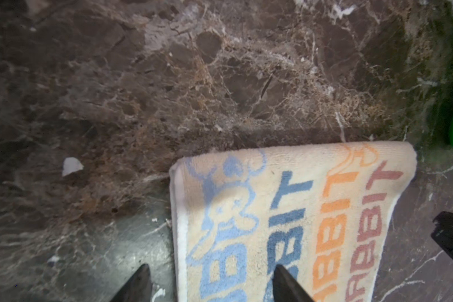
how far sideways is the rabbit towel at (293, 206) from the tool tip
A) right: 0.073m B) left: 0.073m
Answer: A
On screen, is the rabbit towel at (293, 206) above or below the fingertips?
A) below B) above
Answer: B
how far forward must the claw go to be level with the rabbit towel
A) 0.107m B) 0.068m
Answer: B
